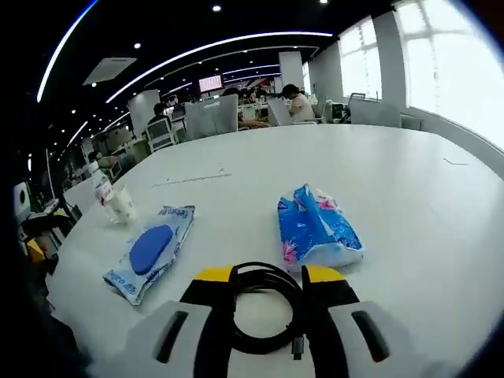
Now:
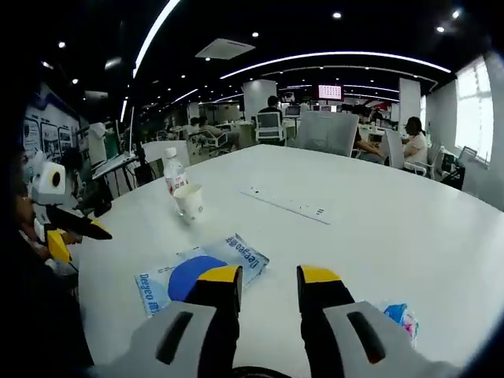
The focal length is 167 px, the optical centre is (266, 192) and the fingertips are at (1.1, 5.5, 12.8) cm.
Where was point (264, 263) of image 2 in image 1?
[192, 210]
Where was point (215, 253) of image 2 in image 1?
[154, 224]
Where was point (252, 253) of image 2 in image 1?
[181, 209]
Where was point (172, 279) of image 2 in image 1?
[132, 257]
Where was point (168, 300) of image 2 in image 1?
[136, 276]
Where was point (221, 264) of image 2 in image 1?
[163, 227]
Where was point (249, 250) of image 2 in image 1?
[178, 209]
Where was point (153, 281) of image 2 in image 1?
[119, 271]
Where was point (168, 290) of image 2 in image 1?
[132, 268]
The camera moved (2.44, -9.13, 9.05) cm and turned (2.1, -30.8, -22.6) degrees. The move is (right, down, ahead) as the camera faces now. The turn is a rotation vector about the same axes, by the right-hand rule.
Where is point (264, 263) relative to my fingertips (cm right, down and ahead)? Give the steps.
In image 1: (192, 210)
Lens distortion: too large to triangulate
Depth by eye: about 24.7 cm
Right of the camera: about -0.2 cm
Down from the camera: about 11.3 cm
From the fingertips = (right, down, depth) - fingertips = (-0.2, 11.3, 24.7) - (1.1, 5.5, 12.8) = (-1.3, 5.8, 11.9) cm
Would the fingertips close on that exact spot? no
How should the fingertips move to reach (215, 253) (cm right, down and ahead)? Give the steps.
In image 1: (154, 224)
Lens distortion: too large to triangulate
Depth by eye: about 27.7 cm
Right of the camera: about -9.2 cm
Down from the camera: about 11.2 cm
From the fingertips = (right, down, depth) - fingertips = (-9.2, 11.2, 27.7) - (1.1, 5.5, 12.8) = (-10.3, 5.7, 14.9) cm
Would the fingertips close on that exact spot? no
